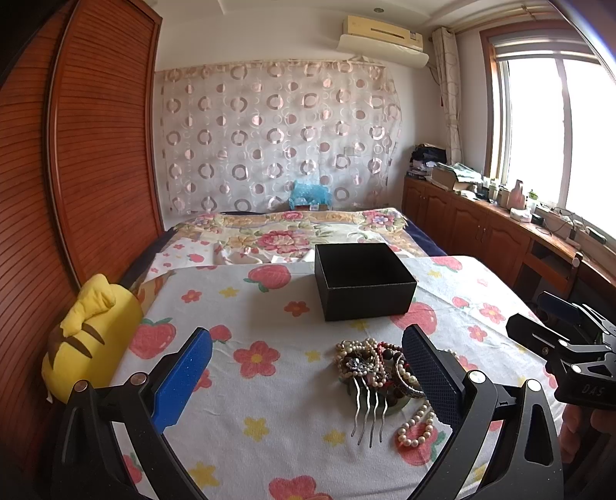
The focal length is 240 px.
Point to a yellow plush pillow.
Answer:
(89, 339)

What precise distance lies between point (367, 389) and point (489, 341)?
21.6 cm

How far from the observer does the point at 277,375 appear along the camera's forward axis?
0.782 ft

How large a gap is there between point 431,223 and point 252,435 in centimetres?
207.4

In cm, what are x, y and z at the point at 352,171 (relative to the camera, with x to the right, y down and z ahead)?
(41.6, -85.0, 208.4)

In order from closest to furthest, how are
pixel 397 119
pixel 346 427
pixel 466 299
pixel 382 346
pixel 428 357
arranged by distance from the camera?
1. pixel 428 357
2. pixel 346 427
3. pixel 382 346
4. pixel 466 299
5. pixel 397 119

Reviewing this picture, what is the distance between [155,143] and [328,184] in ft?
5.627

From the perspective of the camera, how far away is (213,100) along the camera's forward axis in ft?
5.241

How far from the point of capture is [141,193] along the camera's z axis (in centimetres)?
95.2

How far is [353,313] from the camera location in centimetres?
31.1

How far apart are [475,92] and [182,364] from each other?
2.513 metres

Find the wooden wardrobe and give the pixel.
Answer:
(103, 134)

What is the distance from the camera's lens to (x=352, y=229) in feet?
4.439

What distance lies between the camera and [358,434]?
17.5cm

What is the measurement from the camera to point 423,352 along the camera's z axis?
0.086 meters

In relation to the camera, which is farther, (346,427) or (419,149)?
(419,149)

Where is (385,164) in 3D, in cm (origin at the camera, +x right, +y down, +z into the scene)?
(75.0, -93.7, 206.5)

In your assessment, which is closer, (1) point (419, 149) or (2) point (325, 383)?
(2) point (325, 383)

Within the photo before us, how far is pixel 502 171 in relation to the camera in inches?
55.82
